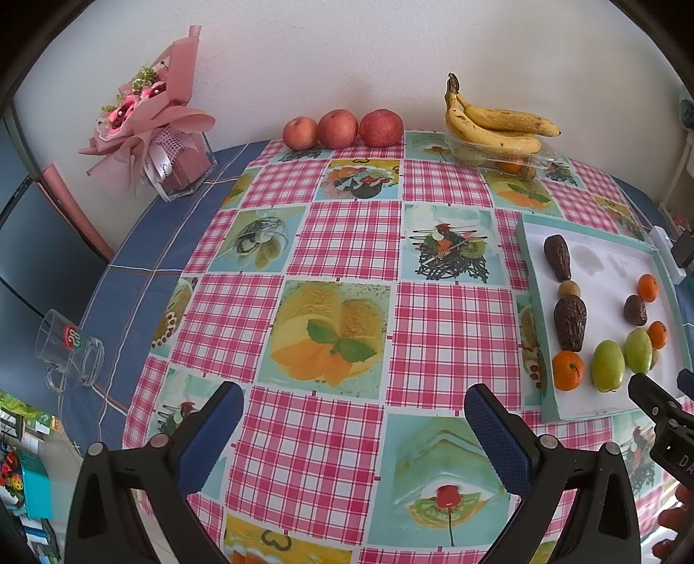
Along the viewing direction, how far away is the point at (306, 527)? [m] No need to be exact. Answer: 0.16 metres
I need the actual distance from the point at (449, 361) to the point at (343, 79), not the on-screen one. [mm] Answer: 522 millimetres
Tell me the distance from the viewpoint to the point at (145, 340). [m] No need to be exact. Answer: 0.28 metres
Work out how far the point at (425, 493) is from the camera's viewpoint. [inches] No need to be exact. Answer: 7 inches
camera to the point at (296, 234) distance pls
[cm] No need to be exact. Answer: 33 centimetres
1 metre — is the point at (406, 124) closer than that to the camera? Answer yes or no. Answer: yes
